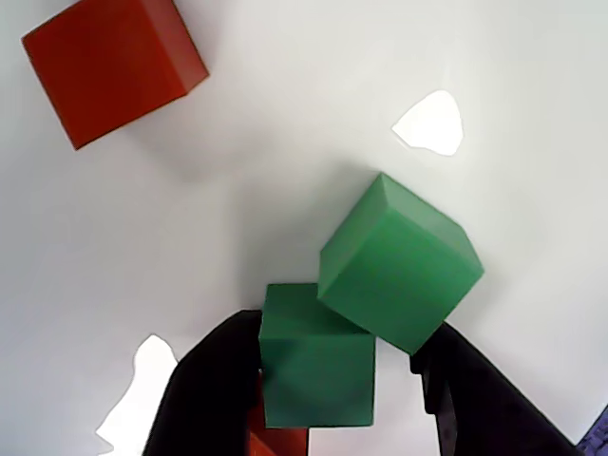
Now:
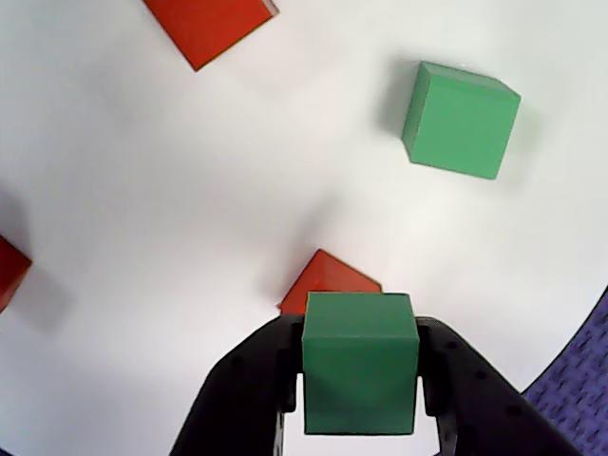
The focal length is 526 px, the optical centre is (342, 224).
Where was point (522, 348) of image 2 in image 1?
out of view
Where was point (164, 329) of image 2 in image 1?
[52, 399]
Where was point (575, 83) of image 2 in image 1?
[590, 188]
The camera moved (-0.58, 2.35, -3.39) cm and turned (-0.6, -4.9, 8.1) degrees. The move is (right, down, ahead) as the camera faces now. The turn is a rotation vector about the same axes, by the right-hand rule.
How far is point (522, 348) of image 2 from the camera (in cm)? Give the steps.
Match in image 1: out of view, so can't triangulate
Estimated depth ≈ 16.5 cm
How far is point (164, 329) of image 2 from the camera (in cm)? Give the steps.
Match in image 1: (52, 399)
Lens distortion: too large to triangulate
Estimated depth ≈ 15.4 cm
